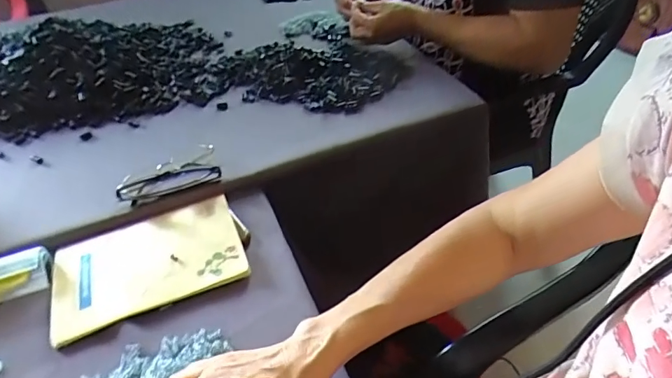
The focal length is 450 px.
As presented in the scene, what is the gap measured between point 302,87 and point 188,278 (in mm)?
391

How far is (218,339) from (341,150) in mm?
307

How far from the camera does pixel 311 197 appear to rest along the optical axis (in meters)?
0.660

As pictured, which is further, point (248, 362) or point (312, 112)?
point (312, 112)

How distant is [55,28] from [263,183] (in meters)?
0.546

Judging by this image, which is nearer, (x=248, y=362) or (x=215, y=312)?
(x=248, y=362)

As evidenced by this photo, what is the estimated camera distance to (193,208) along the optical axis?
0.577 m

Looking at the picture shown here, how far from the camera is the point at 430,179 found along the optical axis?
0.711 metres

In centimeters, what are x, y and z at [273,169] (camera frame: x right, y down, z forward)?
(-8.6, -2.7, 61.6)

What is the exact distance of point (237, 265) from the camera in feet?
1.651

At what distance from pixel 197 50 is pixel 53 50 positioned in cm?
25.6

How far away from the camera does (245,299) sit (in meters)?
0.478

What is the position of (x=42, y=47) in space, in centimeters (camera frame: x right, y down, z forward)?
(-52.3, -25.1, 79.5)

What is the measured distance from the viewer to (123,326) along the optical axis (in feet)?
1.519

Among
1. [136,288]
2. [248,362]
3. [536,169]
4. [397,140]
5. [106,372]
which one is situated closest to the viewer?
[248,362]

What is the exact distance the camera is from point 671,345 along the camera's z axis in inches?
8.63

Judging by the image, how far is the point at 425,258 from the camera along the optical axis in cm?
39.2

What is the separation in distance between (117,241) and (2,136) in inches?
15.08

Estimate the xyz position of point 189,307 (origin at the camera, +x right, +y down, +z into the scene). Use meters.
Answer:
(-0.157, 0.127, 0.478)

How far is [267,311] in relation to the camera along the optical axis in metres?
0.463

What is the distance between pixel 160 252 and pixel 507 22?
2.111ft

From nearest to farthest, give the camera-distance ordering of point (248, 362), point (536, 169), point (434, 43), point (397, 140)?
point (248, 362) → point (397, 140) → point (434, 43) → point (536, 169)

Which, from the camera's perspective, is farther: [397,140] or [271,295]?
[397,140]
